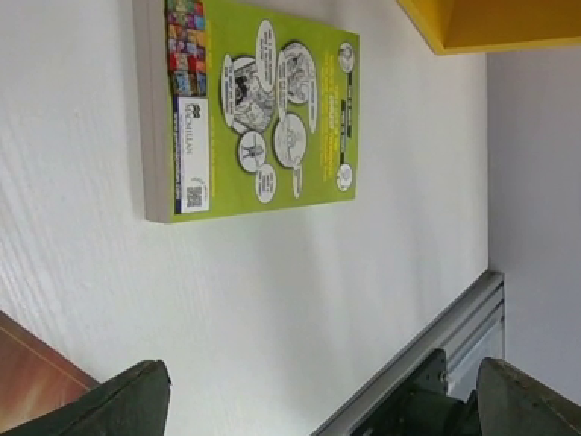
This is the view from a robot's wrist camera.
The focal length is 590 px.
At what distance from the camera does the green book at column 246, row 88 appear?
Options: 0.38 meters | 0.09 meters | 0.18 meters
0.38 meters
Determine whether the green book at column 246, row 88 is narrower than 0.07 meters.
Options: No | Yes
No
